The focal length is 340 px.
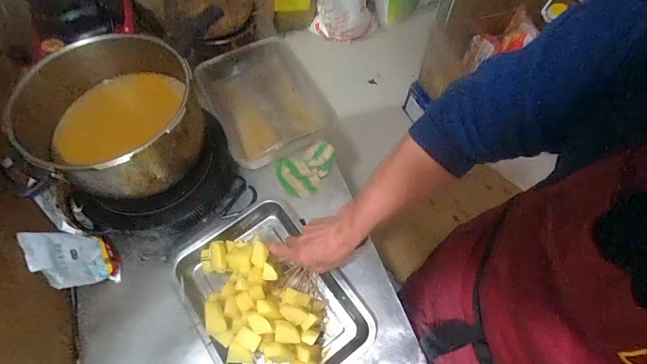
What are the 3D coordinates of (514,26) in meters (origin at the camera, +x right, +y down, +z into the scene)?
(0.900, -0.732, 1.616)

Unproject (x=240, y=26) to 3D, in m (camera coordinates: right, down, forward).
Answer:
(-0.226, -0.424, 0.939)

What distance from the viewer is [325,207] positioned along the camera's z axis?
82.2cm

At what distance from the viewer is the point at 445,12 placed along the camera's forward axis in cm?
152.0

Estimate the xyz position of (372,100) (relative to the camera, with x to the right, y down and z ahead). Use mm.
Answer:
(340, -570, 2395)

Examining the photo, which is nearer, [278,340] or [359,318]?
[278,340]

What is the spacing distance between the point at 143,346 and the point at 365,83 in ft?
6.58

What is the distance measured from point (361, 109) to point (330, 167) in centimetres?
165.6

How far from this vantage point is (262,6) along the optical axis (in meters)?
2.10

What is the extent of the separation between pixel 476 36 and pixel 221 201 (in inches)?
57.83

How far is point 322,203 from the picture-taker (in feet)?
2.71

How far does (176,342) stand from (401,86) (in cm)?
206.6

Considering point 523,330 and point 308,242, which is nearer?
point 523,330

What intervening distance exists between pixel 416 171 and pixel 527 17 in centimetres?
158.0

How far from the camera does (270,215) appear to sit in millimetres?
786

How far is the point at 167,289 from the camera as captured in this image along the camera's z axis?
2.389 feet

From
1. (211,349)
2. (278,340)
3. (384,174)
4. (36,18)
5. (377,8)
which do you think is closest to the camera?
(384,174)

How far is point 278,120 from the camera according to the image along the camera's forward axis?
3.056ft

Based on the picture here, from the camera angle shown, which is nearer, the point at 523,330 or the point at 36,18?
the point at 523,330

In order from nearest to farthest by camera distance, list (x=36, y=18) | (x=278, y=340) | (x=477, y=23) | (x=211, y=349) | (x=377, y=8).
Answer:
(x=278, y=340), (x=211, y=349), (x=36, y=18), (x=477, y=23), (x=377, y=8)

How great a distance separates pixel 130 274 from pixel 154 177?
265 millimetres

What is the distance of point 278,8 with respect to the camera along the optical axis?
2161 mm

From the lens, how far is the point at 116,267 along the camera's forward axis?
74.5 centimetres
